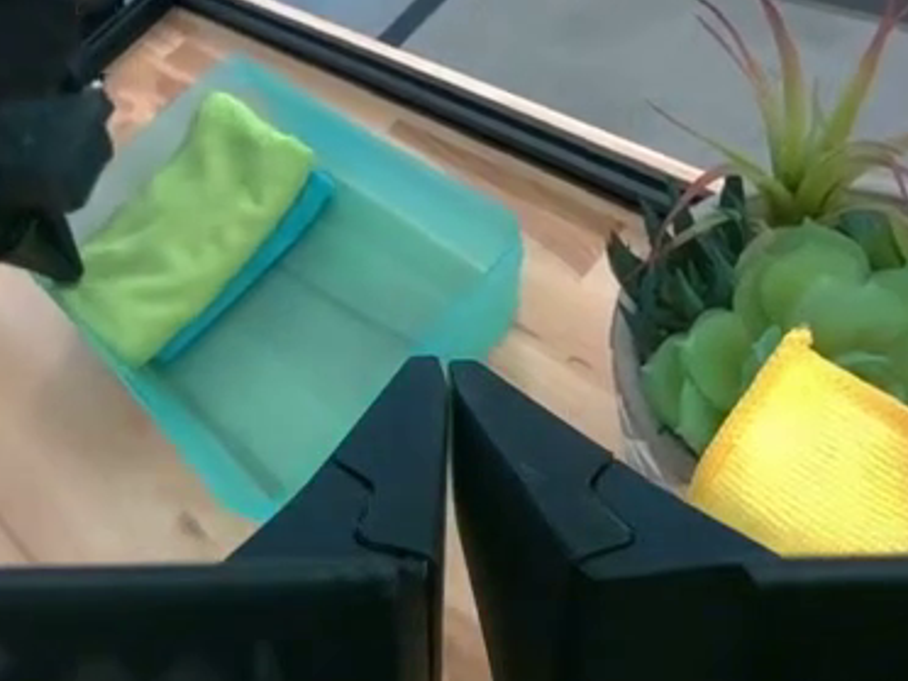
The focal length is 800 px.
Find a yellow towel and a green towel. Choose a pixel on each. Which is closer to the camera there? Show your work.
Yellow towel: pixel (833, 477), depth ≈ 19.1 cm
Green towel: pixel (176, 242), depth ≈ 46.1 cm
Comparison: 19.1 < 46.1
Closer: yellow towel
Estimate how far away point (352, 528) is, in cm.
6.1
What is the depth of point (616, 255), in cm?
25.7
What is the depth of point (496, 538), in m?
0.081
